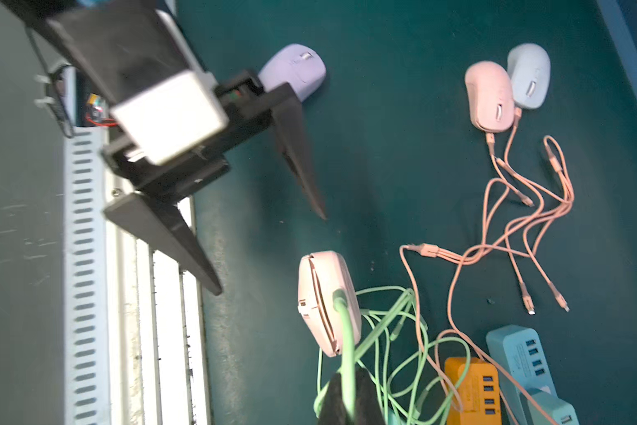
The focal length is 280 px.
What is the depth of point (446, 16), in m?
0.461
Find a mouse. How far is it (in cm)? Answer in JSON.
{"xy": [527, 59], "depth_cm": 43.1}
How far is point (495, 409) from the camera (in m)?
0.316
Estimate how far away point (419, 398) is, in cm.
33.2
